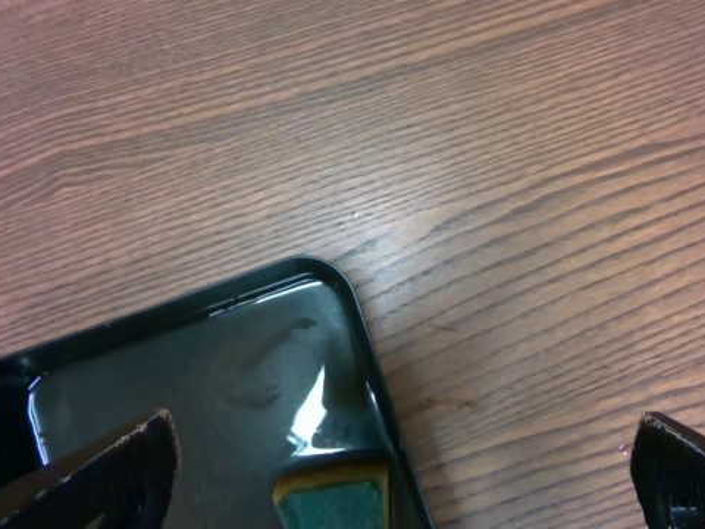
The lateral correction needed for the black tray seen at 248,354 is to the left.
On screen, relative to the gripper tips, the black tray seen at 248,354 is higher.
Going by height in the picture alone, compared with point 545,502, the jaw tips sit higher.
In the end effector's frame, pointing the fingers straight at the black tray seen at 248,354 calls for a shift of 0.079 m to the left and 0.073 m down.
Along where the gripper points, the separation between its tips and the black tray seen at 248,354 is 0.129 m.
